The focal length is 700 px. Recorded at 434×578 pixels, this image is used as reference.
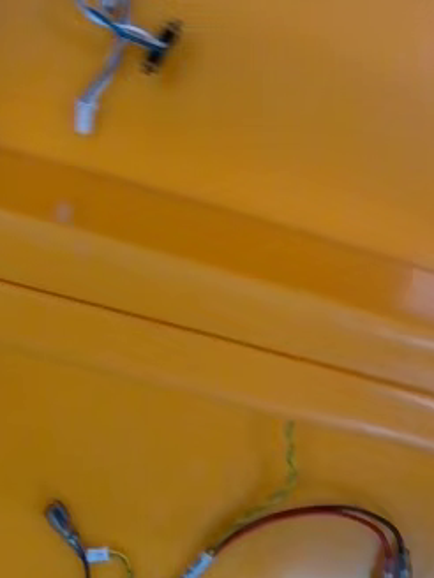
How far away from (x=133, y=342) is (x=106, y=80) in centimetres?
8.2

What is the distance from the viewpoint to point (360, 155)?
214mm

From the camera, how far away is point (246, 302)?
0.156 meters

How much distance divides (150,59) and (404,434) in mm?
115

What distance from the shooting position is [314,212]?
21.6cm

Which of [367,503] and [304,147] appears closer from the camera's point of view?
[304,147]

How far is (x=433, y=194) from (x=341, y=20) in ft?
0.184

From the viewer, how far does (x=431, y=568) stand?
25.6 centimetres

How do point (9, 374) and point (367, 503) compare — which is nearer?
point (9, 374)

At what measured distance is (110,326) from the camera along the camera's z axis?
0.153 m

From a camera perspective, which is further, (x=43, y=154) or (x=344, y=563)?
(x=344, y=563)

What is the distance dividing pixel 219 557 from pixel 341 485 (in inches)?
2.02

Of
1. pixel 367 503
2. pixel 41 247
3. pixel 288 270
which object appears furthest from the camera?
pixel 367 503

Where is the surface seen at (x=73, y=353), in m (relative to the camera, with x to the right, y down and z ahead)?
(-0.032, 0.014, 0.154)

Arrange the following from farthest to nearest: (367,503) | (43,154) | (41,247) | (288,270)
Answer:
(367,503), (43,154), (288,270), (41,247)

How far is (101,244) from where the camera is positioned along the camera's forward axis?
150 mm

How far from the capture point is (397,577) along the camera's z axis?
0.250m

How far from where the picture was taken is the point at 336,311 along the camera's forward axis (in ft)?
0.521

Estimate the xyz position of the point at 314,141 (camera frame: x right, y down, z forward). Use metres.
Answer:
(0.027, -0.041, 0.211)

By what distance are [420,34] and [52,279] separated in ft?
0.412

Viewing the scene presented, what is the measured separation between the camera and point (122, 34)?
179 mm

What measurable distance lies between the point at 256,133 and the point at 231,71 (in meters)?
0.018

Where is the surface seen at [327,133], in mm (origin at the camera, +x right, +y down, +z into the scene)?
(31, -43, 211)
